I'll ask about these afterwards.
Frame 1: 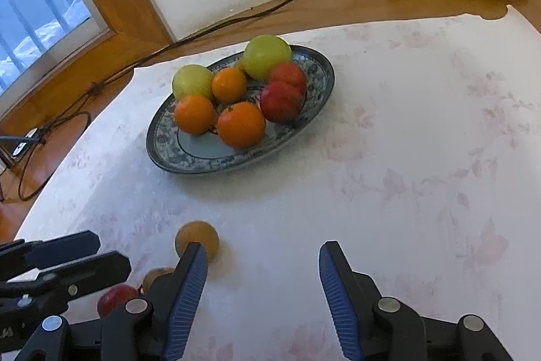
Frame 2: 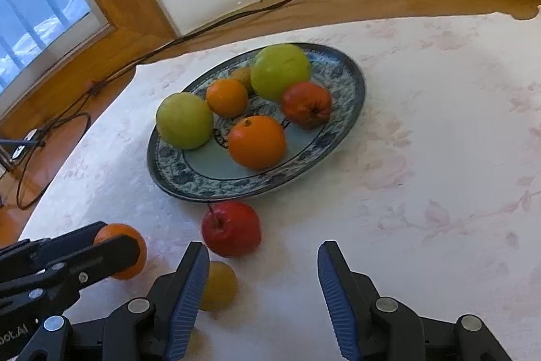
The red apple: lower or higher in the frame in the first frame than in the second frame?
higher
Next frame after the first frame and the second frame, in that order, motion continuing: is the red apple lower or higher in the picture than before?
lower
